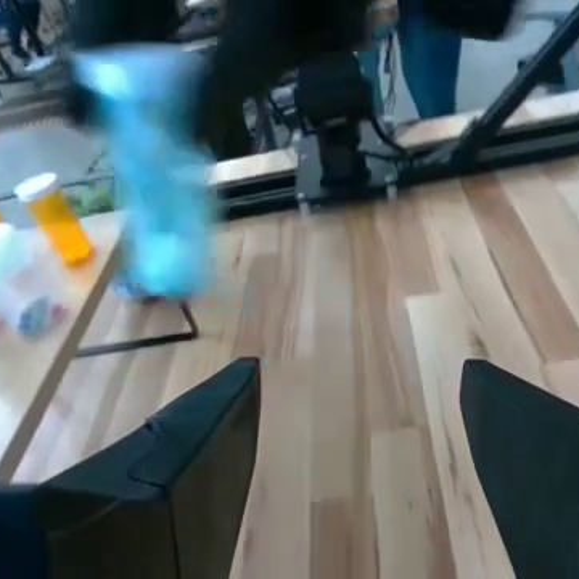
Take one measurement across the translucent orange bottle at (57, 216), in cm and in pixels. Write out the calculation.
Actual size ~ 6.2 cm
Opposite edges: (32, 179), (85, 258)
Size in pixels = sqrt((85 - 32)**2 + (258 - 179)**2) = 95 px
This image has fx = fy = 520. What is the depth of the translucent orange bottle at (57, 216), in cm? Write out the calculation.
Depth = focal length * actual size / size in pixels = 520 * 6.2 / 95 = 33.9 cm
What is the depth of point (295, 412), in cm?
41.3
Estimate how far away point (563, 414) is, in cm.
8.0
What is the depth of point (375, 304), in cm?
49.3
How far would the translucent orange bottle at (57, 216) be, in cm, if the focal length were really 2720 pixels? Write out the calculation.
Depth = focal length * actual size / size in pixels = 2720 * 6.2 / 95 = 177.5 cm
